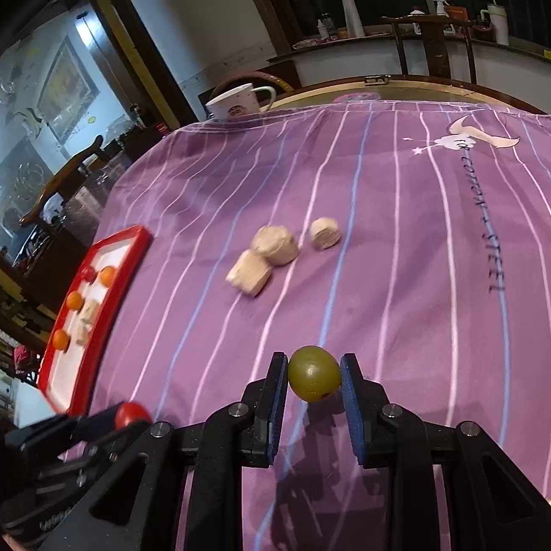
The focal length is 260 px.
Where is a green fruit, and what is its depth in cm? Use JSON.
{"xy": [314, 375], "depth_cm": 11.0}
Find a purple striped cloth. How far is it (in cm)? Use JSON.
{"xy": [450, 284], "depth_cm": 16.5}
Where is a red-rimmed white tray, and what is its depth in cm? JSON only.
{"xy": [116, 249], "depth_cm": 37.4}
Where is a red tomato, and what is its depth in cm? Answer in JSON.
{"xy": [130, 412], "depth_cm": 13.3}
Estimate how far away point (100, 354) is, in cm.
24.0
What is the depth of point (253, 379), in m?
0.174
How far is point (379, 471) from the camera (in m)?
0.120
